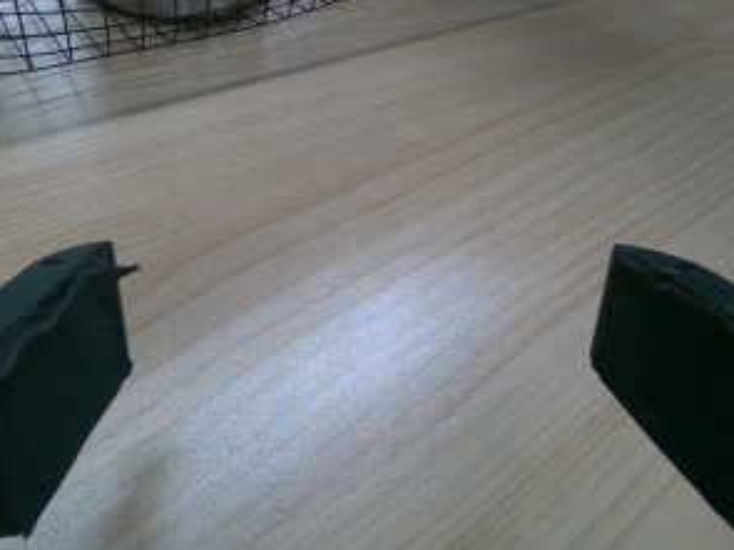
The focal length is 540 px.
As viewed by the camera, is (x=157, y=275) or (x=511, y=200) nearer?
(x=157, y=275)

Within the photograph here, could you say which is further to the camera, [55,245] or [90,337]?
[55,245]

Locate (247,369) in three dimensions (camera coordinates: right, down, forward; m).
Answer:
(-0.031, 0.024, 0.136)

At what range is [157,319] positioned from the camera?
0.139 m

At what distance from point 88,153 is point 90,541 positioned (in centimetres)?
11.7

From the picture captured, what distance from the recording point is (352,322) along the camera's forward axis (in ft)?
0.498

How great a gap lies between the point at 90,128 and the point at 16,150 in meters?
0.024

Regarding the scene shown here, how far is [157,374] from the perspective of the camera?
0.427 ft

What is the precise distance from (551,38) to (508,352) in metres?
0.193

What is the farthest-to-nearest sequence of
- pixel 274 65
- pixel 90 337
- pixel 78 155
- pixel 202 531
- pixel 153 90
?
pixel 274 65 > pixel 153 90 > pixel 78 155 > pixel 202 531 > pixel 90 337

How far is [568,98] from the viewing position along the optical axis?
0.247 metres

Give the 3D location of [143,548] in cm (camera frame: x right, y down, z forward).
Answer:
(-4.6, 5.7, 10.8)

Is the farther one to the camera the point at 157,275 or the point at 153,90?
the point at 153,90

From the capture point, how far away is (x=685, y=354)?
0.081 m

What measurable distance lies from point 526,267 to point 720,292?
99mm

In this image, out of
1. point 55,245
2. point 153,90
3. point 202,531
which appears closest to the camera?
point 202,531

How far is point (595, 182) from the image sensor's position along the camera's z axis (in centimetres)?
21.4

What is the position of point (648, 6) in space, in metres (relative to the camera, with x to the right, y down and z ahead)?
(0.165, -0.159, 0.330)

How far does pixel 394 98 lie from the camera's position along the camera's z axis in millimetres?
220

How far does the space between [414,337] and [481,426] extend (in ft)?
0.097

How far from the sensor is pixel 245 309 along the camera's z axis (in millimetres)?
146

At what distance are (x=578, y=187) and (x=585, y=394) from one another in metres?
0.088

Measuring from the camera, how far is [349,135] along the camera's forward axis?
20.0 cm
